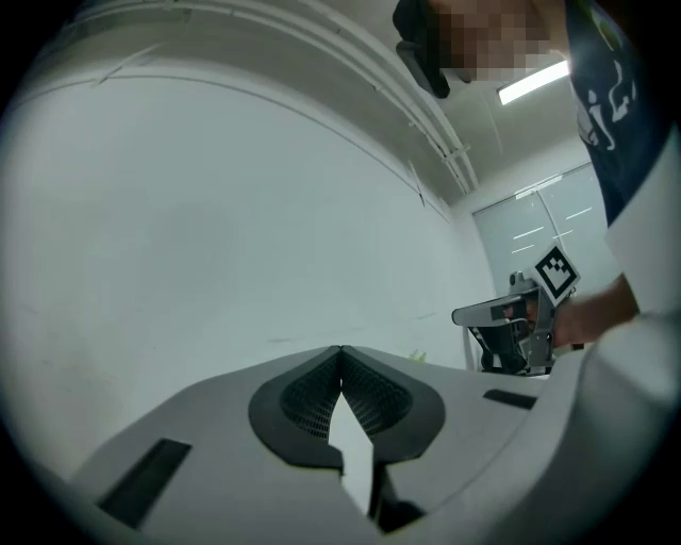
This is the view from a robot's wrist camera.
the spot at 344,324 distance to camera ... 51 cm.
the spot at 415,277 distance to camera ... 87 cm.
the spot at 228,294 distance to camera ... 33 cm.
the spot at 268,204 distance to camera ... 45 cm.
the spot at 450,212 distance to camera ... 213 cm.
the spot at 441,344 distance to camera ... 90 cm.
